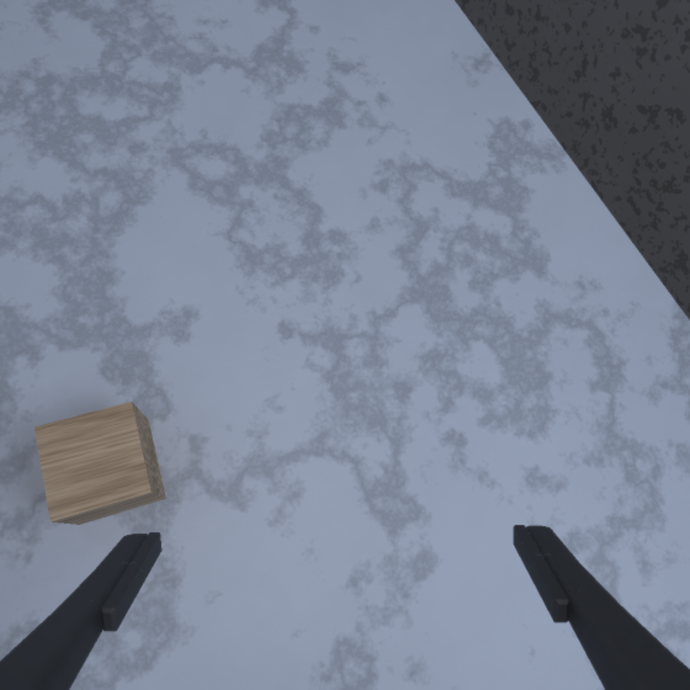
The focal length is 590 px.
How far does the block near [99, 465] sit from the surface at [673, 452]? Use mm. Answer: 260
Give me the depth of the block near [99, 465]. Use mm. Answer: 220
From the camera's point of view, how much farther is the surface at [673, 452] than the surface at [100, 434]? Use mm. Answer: 65
